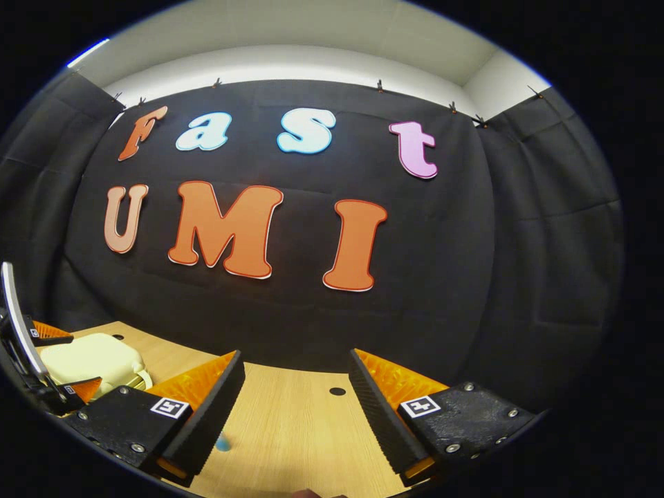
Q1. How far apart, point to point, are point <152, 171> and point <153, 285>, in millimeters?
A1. About 483mm apart.

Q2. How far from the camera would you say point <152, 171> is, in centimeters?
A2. It's 56.6cm away.

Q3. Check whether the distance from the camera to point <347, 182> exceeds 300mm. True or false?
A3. True

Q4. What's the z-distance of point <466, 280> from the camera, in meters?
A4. The depth is 0.633m.

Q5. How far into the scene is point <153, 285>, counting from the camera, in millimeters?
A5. Around 562mm.

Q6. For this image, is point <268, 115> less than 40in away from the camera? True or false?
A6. True

